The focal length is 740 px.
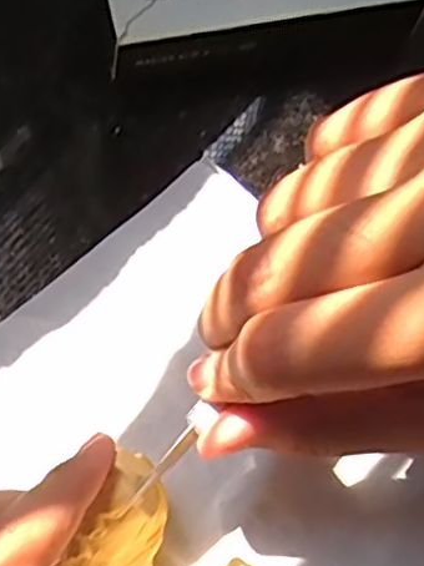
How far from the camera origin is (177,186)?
0.251 meters

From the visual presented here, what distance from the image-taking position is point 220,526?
0.202 m

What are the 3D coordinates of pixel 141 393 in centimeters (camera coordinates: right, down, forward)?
(-2.1, 3.2, 21.7)

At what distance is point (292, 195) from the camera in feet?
0.577

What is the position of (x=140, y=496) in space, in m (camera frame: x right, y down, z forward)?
(-0.017, 0.053, 0.178)

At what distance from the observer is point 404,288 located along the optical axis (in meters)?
0.141

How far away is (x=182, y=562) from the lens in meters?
0.193

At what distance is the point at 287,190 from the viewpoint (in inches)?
7.00

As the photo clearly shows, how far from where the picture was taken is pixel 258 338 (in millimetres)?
143

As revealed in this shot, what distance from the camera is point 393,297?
0.462ft

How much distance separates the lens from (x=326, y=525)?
20.8 centimetres

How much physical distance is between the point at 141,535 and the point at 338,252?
0.092 meters

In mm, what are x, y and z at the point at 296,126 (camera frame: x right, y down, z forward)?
(27, -50, 265)
